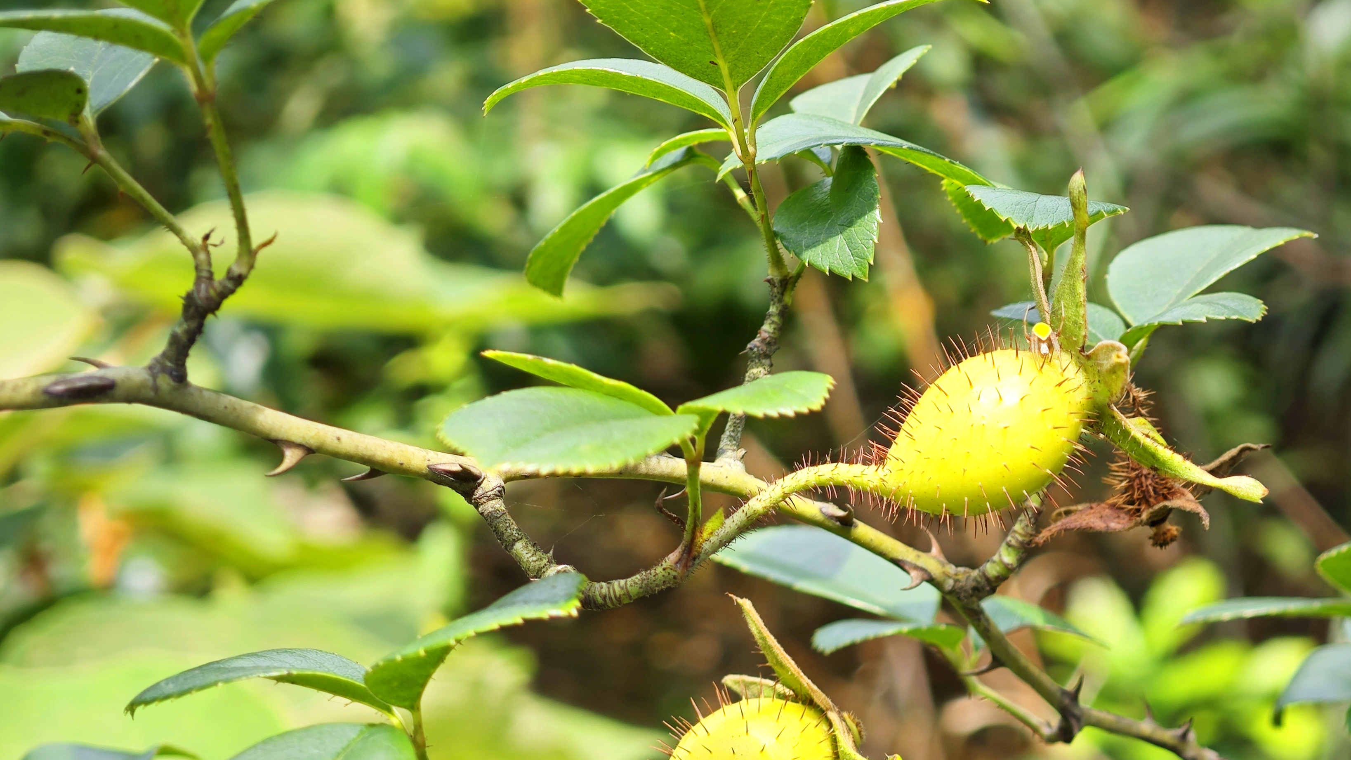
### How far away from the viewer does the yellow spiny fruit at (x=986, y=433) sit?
Roughly 239 mm from the viewpoint.

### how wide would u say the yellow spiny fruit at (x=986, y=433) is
About 22 mm.

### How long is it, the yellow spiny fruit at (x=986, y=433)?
That's around 34 mm.

